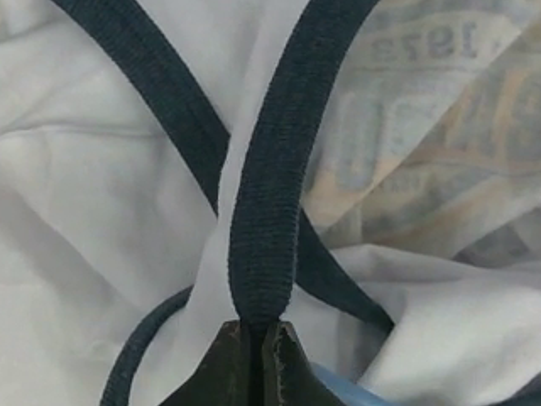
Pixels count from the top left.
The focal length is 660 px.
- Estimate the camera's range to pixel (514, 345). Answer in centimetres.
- 20.2 centimetres.
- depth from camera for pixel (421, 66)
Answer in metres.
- 0.217 metres.
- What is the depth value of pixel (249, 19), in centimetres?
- 19.8 centimetres.
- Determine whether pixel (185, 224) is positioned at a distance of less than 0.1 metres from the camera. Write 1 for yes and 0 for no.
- 0
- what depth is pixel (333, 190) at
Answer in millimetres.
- 209 millimetres.
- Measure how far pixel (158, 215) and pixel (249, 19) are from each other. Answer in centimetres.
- 6.4 centimetres.
